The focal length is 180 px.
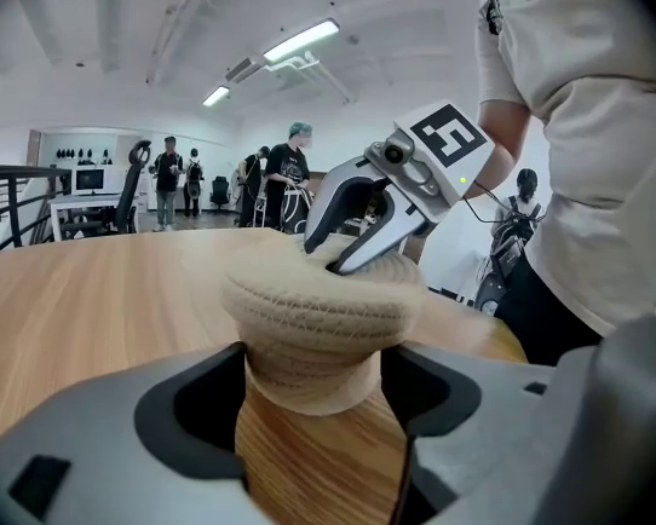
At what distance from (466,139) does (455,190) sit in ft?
0.160

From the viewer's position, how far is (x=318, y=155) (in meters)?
3.105

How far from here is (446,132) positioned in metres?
0.123

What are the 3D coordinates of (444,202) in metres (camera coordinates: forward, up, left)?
(0.153, 0.055, -0.111)

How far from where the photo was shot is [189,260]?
297mm

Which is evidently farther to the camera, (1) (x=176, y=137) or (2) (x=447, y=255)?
(1) (x=176, y=137)

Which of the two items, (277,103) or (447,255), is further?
(277,103)

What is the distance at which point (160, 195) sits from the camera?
2.313 m

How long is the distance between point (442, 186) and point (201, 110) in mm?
6042

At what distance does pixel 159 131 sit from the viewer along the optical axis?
278.0 centimetres

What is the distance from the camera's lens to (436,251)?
2.334 m

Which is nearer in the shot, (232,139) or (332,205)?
(332,205)

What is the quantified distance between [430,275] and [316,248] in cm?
270.4

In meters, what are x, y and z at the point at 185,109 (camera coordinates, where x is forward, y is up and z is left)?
(2.969, 3.908, 3.556)

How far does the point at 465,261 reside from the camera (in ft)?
6.962

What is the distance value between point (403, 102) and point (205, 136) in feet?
15.799

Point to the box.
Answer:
(306, 373)

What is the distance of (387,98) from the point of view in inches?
85.84
